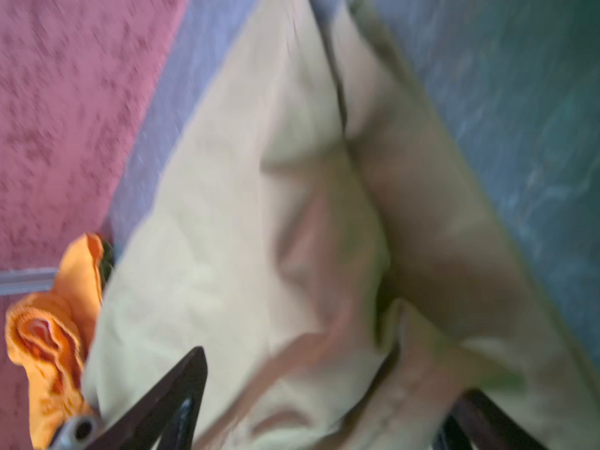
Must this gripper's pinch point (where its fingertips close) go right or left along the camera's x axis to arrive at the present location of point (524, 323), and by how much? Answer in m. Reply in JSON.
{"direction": "right", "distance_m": 0.083}

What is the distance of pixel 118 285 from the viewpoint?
1.086ft

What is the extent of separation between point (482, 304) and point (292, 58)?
0.538 ft

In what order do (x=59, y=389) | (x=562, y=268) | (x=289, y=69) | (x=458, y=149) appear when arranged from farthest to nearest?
(x=59, y=389) > (x=289, y=69) > (x=458, y=149) > (x=562, y=268)

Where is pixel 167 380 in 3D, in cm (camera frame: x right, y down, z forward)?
(-4.0, 4.4, 8.0)

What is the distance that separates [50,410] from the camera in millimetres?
453

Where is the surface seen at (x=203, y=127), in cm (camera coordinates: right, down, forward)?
(-9.1, -8.7, 24.2)

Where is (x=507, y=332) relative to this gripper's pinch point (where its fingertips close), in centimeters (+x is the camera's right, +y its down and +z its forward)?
(7.9, -0.8, 0.2)

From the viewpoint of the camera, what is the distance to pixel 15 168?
0.431m

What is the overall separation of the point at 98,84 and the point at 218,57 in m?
0.250

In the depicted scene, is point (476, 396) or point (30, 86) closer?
point (476, 396)

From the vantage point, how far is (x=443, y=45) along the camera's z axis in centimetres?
11.5

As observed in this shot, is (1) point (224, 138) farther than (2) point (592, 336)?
Yes

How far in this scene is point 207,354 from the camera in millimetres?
228

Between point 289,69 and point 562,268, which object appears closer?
point 562,268

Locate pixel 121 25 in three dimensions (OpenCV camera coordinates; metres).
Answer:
(-0.232, -0.243, 0.332)

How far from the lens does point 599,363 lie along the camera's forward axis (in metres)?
0.082

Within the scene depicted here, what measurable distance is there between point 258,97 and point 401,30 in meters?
0.108

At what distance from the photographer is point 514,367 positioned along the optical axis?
9.5 centimetres

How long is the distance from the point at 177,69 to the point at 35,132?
0.874 ft

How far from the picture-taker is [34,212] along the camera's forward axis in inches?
20.39

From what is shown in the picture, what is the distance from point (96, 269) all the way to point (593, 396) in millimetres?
585

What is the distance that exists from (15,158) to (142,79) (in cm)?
23.8

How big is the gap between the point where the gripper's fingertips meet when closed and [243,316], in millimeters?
117

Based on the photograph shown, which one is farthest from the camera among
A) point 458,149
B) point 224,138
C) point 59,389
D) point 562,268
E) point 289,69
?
point 59,389

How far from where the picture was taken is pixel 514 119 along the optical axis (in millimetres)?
97

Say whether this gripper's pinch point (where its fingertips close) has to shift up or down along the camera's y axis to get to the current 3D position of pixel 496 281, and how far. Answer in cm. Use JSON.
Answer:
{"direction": "up", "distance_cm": 2.7}
